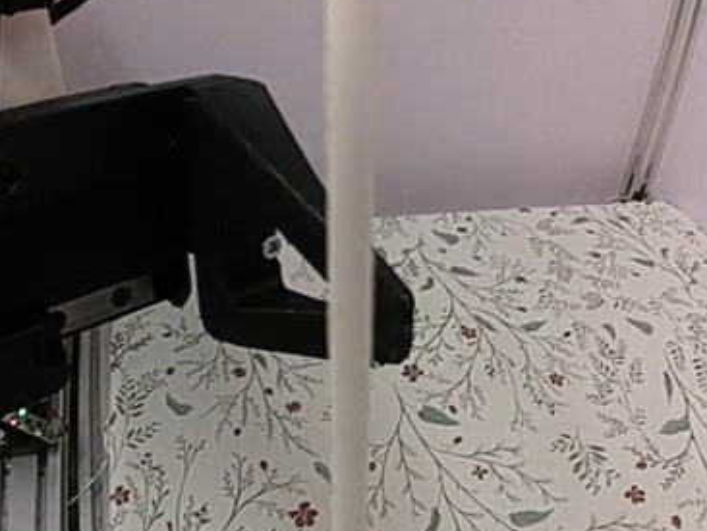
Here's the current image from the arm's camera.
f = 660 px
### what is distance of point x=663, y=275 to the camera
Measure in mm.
Around 681 millimeters.

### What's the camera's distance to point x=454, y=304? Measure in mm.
Around 613 millimeters.

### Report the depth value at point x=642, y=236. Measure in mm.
Around 743 millimeters.

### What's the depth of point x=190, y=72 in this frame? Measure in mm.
Around 629 millimeters.

